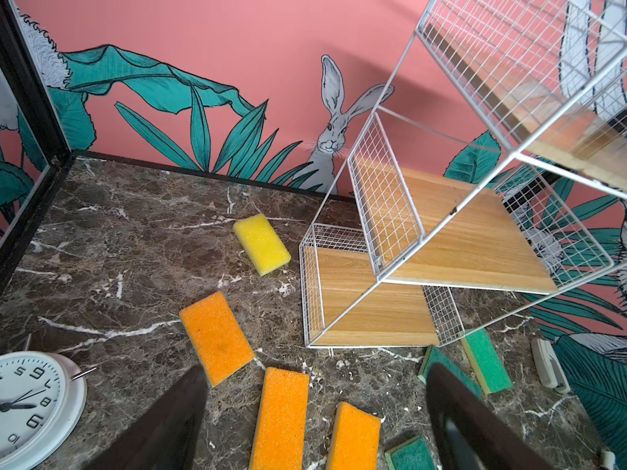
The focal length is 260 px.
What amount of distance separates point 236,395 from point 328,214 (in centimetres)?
41.7

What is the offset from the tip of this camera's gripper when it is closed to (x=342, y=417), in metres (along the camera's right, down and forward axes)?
(0.044, 0.215, 0.315)

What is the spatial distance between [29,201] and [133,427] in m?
0.629

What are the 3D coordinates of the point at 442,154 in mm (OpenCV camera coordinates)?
(340, -200, 690)

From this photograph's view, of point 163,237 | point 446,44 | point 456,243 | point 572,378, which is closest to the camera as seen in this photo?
point 446,44

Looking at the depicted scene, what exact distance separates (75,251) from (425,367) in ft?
2.081

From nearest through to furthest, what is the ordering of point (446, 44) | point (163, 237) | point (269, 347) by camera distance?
point (446, 44) → point (269, 347) → point (163, 237)

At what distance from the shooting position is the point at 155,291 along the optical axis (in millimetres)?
432

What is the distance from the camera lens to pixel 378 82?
519 millimetres

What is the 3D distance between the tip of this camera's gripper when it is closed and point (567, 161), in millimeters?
213

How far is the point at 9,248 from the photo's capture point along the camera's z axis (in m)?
0.432

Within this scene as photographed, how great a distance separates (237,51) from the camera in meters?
0.441

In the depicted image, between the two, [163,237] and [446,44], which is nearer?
[446,44]

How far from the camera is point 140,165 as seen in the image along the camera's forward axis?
0.556m

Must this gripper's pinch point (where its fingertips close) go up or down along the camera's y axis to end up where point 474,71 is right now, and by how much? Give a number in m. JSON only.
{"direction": "up", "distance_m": 0.171}

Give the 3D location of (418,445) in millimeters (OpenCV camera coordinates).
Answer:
(167, 315, 428)

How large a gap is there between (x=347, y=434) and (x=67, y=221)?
0.548 meters

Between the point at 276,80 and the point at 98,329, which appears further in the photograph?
the point at 276,80

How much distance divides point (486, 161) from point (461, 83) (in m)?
0.640

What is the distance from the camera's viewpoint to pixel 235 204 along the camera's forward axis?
0.580m

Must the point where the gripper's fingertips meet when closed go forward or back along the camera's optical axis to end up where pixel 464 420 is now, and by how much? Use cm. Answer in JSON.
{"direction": "back", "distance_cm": 2.3}

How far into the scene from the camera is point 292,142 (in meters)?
0.595

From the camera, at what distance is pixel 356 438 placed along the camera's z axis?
1.324 ft

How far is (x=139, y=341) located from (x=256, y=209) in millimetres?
312

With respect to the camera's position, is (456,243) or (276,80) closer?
(456,243)

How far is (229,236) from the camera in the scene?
533 millimetres

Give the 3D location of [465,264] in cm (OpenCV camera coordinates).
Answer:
(19.7, 3.5, 34.2)
